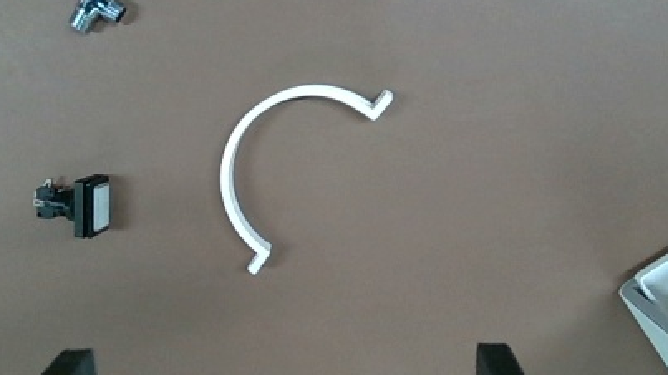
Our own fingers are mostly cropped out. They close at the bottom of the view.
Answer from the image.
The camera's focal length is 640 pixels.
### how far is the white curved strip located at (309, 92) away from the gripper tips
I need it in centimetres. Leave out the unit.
40.7

